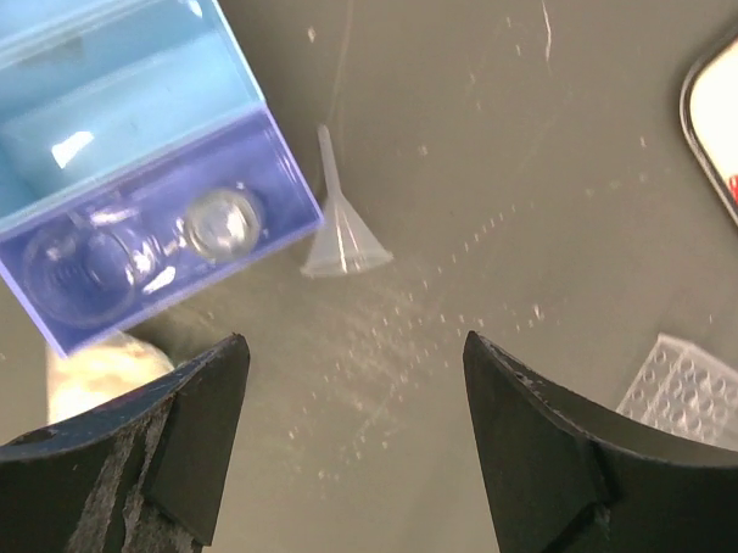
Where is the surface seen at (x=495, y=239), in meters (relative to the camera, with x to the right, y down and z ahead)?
(0.100, -0.029, 0.378)

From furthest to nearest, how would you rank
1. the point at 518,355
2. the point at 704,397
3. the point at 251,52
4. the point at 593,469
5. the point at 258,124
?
the point at 704,397
the point at 518,355
the point at 251,52
the point at 258,124
the point at 593,469

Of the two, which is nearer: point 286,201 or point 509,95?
point 286,201

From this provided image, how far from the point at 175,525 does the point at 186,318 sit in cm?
27.0

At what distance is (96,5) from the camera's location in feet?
0.798

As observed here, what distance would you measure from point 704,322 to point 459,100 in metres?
0.299

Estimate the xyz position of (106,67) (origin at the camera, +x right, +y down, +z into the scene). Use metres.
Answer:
(-0.166, -0.132, 0.299)

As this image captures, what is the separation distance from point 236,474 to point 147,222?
20.1cm

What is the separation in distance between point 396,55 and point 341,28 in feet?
0.141

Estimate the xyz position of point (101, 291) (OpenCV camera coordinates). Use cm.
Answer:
(-18.1, 1.0, 32.0)

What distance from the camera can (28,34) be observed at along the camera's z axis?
0.783 ft

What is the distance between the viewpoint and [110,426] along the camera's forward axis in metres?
0.078

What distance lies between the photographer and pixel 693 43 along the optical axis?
0.388 m

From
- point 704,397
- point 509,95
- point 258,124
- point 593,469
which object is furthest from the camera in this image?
point 704,397

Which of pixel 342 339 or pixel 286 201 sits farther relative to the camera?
pixel 342 339

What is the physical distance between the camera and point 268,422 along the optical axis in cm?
36.5

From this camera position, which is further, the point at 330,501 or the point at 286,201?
the point at 330,501

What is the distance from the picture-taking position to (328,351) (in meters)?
0.366

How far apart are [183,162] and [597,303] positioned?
1.125 feet

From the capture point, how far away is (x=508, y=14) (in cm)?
35.7

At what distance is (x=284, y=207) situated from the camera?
1.085 ft

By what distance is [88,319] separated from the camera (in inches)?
10.92

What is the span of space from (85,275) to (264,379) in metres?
0.143
